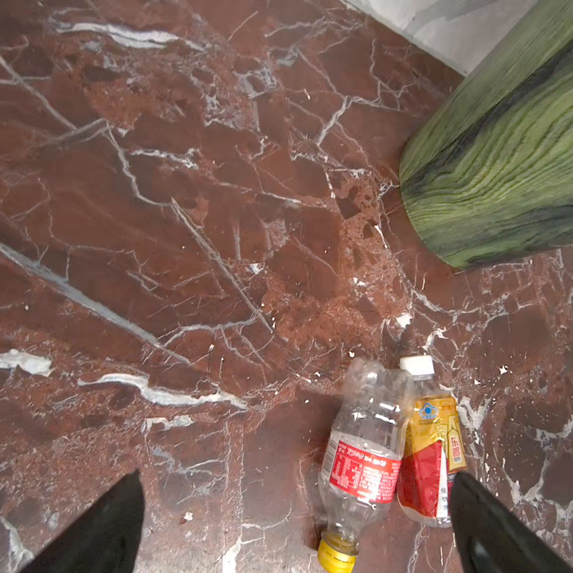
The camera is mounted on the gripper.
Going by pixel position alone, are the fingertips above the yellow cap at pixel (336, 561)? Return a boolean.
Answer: true
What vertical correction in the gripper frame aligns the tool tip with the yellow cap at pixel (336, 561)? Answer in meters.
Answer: 0.203 meters down
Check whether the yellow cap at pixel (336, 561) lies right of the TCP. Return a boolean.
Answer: true
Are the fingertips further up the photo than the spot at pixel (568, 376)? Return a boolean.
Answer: false
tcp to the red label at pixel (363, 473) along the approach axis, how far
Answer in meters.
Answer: 0.115 meters
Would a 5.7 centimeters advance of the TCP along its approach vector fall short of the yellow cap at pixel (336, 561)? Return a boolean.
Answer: true
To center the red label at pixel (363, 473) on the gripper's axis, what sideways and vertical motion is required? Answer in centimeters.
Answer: 5.4 centimeters right and 13.9 centimeters down
